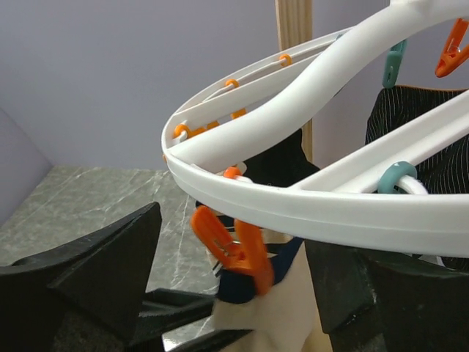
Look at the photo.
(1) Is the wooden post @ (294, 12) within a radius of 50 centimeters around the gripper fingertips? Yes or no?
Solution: yes
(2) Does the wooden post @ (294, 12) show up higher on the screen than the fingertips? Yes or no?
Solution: yes
